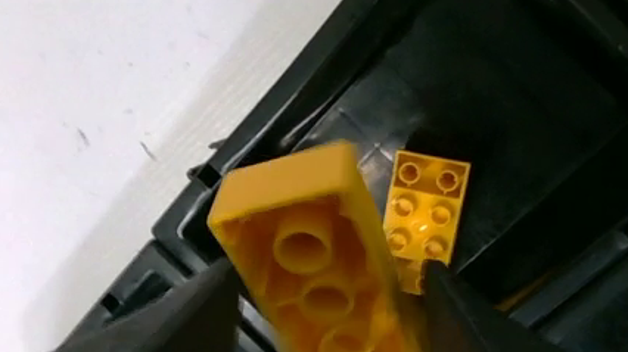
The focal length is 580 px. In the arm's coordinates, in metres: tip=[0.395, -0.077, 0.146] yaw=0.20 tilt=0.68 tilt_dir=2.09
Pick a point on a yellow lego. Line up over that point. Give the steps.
Yellow lego: pixel (295, 221)
Where the gripper would land: (329, 273)
Gap right in the image: about -0.005 m
Gap up in the image: about 0.017 m
Image right, in the arm's axes = (cos(yaw), sin(yaw)) = (cos(0.20), sin(0.20)) = (0.980, 0.199)
Image up, in the arm's axes = (-sin(yaw), cos(yaw)) = (-0.199, 0.980)
Move = gap right * image right + gap up * image up = -0.005 * (0.980, 0.199) + 0.017 * (-0.199, 0.980) = (-0.008, 0.016) m
Goal = tip + move = (0.395, -0.077) + (-0.008, 0.016) = (0.387, -0.061) m
Length of the move = sqrt((-0.008)^2 + 0.016^2) = 0.018 m
Lined up already (within 0.02 m)? 0.018 < 0.02, so yes
